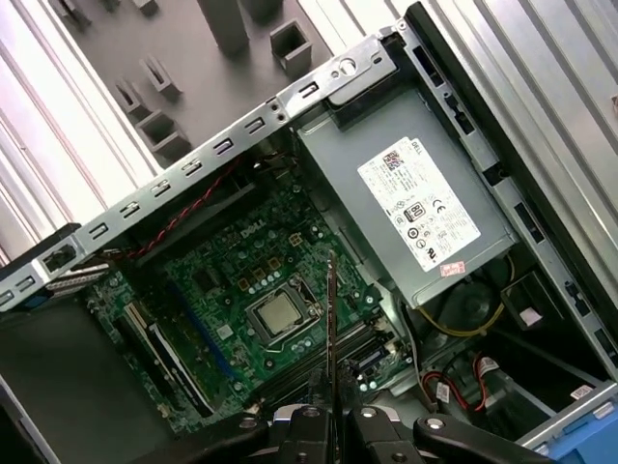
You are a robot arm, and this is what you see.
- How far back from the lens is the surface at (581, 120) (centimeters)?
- 39.5 cm
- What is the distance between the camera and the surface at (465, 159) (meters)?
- 0.235 m
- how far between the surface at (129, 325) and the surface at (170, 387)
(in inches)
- 2.9 in
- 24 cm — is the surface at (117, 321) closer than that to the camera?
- no
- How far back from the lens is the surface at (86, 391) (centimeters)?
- 30.6 cm
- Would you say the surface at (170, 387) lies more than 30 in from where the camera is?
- no
